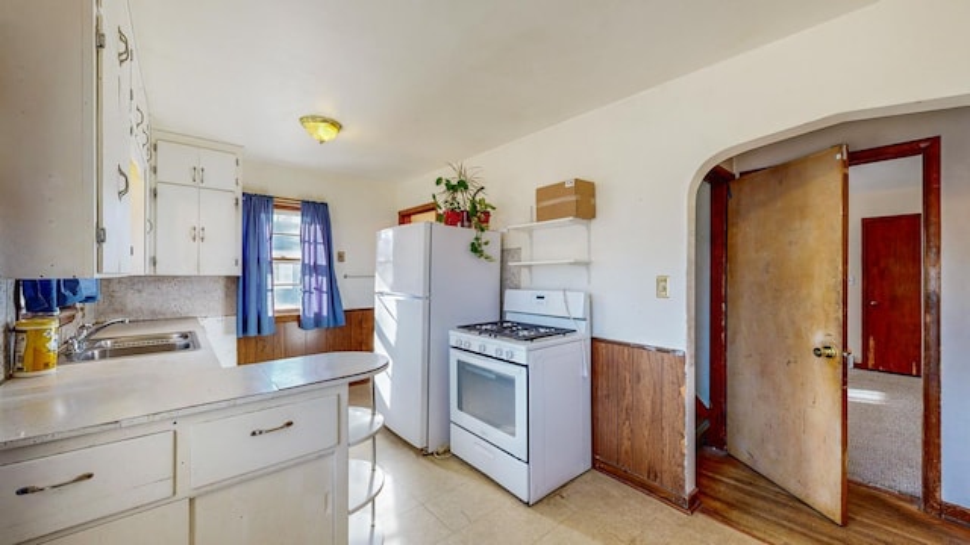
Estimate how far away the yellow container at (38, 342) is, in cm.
147.8
